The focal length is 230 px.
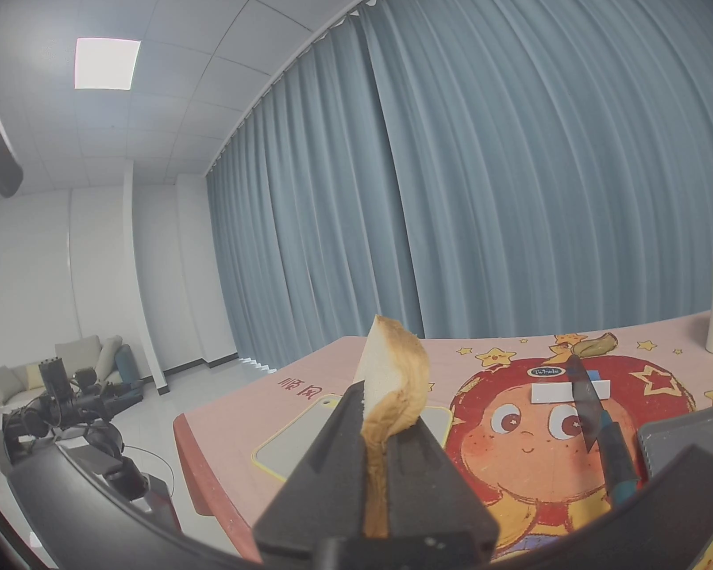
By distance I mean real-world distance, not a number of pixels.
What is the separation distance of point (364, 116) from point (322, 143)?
0.367 m

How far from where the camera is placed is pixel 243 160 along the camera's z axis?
85.22 inches

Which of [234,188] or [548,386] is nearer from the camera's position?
[548,386]

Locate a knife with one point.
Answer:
(594, 425)

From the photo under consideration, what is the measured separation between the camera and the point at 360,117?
3.807 ft

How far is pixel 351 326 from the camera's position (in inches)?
60.65

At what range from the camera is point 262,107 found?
1.830 metres

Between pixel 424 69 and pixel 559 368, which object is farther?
pixel 424 69

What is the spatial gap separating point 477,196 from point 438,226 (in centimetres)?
22.9

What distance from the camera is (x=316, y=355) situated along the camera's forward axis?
692 mm

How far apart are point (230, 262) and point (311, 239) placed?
171.2 cm

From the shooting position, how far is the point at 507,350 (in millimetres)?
429

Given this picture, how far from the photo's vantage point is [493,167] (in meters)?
0.798

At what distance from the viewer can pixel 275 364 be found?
95.41 inches

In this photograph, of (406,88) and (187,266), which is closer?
(406,88)

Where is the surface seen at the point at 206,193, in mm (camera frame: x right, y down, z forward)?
(-2380, -1389, 3086)

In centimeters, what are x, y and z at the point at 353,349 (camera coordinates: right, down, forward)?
(-1.1, 19.4, 68.1)

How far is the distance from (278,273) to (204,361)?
234.6cm
